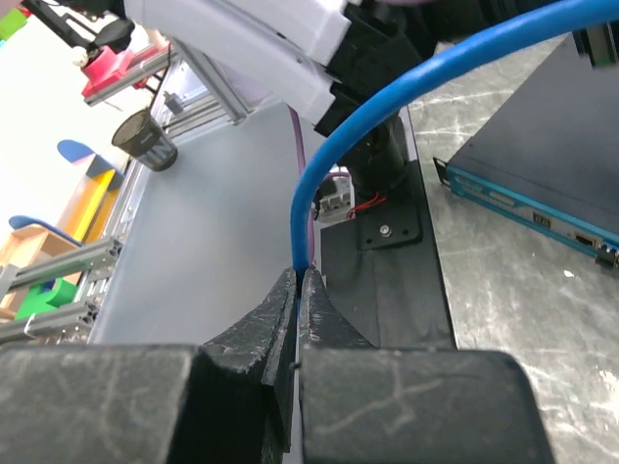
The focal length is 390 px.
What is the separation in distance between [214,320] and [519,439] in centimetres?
47.4

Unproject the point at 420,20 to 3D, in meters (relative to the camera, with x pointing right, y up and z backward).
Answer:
(0.078, 0.148, -0.266)

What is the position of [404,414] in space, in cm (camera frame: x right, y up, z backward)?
(0.7, -1.4, -3.0)

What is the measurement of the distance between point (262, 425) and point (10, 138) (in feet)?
7.952

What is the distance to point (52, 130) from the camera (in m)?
2.088

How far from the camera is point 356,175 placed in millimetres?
421

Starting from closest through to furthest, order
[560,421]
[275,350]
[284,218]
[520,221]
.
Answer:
[275,350] → [560,421] → [520,221] → [284,218]

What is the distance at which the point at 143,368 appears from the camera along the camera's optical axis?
0.033 m

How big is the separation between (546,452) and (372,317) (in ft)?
1.161

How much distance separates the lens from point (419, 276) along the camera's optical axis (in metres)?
0.376

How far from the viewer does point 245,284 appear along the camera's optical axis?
18.98 inches

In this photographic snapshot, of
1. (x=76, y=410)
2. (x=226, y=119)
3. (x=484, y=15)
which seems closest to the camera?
(x=76, y=410)

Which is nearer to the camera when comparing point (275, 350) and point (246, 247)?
point (275, 350)

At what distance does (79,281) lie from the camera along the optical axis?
682mm

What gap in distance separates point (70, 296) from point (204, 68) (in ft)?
1.464

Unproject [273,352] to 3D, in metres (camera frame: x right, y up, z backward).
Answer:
(-0.007, -0.023, -0.073)

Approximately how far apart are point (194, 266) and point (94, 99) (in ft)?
3.009

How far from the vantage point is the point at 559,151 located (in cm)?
33.5

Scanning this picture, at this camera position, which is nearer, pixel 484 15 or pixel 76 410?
pixel 76 410

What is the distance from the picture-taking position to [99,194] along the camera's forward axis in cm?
208.0

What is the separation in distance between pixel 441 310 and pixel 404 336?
0.040 meters

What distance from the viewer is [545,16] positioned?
7.9 cm

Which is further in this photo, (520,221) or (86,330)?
(86,330)
